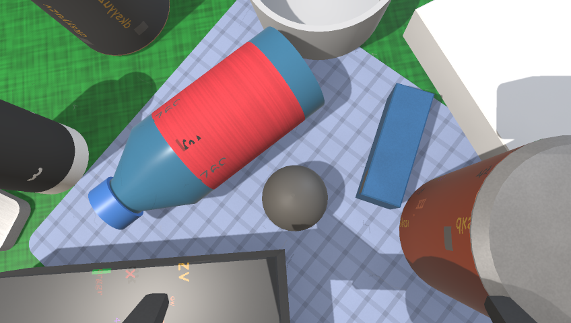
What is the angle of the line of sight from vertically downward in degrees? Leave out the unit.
11

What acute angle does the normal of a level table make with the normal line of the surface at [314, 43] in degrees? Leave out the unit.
84

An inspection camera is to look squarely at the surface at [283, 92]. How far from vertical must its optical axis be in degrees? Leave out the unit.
35

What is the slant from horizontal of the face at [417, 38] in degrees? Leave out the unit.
90

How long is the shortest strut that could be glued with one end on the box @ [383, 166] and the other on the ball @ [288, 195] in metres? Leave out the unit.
0.019

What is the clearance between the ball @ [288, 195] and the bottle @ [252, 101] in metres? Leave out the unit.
0.014

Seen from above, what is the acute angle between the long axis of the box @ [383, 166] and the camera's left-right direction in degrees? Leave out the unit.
71

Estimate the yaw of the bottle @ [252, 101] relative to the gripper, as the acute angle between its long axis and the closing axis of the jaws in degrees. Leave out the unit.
38

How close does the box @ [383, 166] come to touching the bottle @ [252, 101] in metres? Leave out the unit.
0.037

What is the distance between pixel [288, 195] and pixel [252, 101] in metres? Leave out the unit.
0.055

